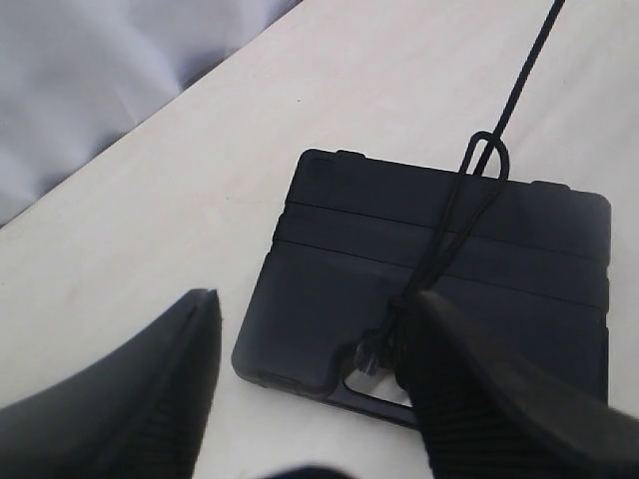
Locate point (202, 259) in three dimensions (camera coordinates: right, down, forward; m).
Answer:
(-0.116, 0.043, 0.491)

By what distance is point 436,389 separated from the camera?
0.357ft

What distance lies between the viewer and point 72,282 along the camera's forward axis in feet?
1.632

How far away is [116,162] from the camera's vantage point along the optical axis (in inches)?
22.09

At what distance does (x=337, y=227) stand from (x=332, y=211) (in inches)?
0.64

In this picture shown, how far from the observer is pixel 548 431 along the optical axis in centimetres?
7.0

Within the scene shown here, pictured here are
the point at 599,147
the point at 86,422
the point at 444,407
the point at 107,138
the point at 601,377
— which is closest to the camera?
the point at 86,422

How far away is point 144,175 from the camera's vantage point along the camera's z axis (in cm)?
54.7

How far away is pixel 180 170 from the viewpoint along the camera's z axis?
54.5cm

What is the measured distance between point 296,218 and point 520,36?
0.357 meters

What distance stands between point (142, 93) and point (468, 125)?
363 millimetres

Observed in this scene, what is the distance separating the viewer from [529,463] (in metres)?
0.072

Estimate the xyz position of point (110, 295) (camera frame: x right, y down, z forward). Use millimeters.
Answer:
(-204, 77, 485)

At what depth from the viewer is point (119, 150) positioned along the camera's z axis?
22.37 inches

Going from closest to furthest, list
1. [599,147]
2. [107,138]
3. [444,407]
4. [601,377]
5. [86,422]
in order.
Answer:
[86,422] → [444,407] → [601,377] → [599,147] → [107,138]

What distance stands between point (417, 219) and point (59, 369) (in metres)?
0.354

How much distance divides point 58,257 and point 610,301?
527 mm

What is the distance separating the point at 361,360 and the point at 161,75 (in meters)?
0.398

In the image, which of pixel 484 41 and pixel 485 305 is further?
pixel 484 41

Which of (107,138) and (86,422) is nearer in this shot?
(86,422)

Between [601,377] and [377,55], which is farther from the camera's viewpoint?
[377,55]

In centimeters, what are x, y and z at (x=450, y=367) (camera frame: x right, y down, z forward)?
(2.7, 3.1, 10.1)

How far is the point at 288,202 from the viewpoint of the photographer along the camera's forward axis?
441mm
